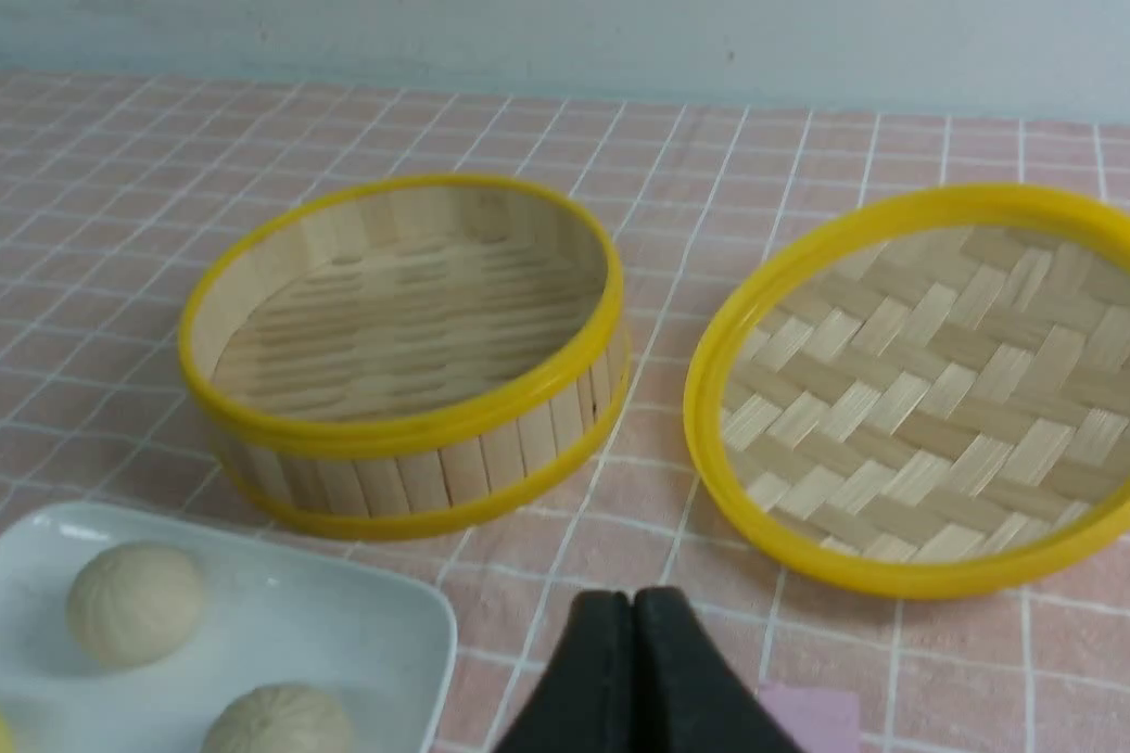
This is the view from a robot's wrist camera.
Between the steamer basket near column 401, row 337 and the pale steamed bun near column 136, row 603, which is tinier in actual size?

The pale steamed bun.

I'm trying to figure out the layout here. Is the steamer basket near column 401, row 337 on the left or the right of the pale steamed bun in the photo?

Right.

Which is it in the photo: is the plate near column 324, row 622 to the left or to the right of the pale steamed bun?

Right.

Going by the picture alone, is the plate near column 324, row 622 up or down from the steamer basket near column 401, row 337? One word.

Down.

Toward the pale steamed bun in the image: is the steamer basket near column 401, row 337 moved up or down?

Down.

